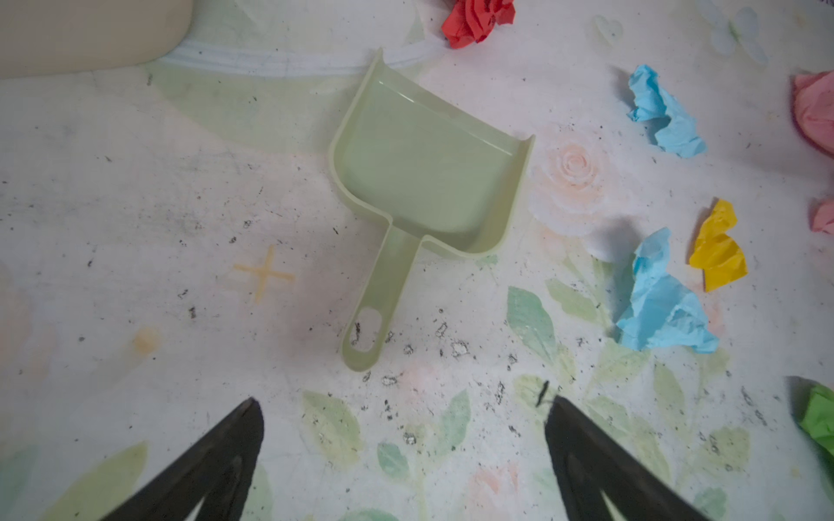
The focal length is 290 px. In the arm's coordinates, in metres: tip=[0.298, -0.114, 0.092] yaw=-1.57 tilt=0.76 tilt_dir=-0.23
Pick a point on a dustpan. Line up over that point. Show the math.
Dustpan: at (424, 172)
Going straight down, the gripper lands at: (373, 383)
Offset right in the picture ≈ 0.032 m
Offset up in the picture ≈ 0.129 m
Picture right, in the arm's axes = (cos(yaw), sin(yaw)) = (cos(-1.57), sin(-1.57)) = (0.001, -1.000)
Picture up, in the arm's axes = (-sin(yaw), cos(yaw)) = (1.000, 0.001)
Move = offset right × picture right + offset up × picture up = 0.032 × (0.001, -1.000) + 0.129 × (1.000, 0.001) = (0.129, -0.032) m
Goal = tip + move = (0.298, -0.114) + (0.129, -0.032) = (0.427, -0.146) m
Length of the move = √(0.129² + (-0.032)²) = 0.133 m
Lined up before the move (within 0.02 m)? 0.133 ≥ 0.02, so no
